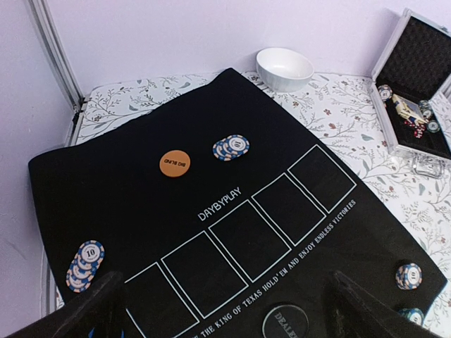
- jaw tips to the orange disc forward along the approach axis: 27.4 centimeters
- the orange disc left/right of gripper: left
